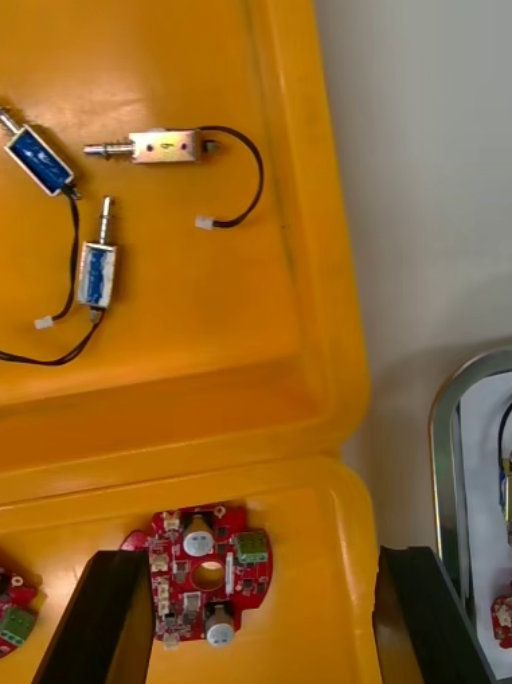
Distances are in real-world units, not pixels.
Question: From the spot at pixel (290,383), how far is the spot at pixel (489,178)?
Answer: 13.8cm

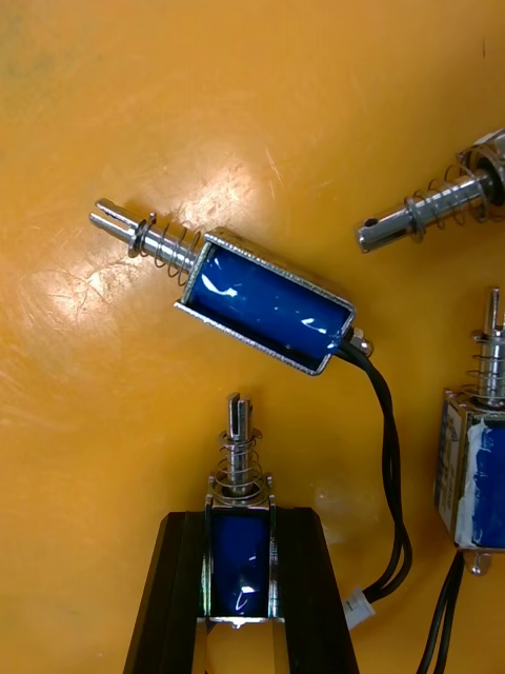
Question: From the spot at pixel (389,376), how far is the spot at pixel (473,17)?
Answer: 6.8cm

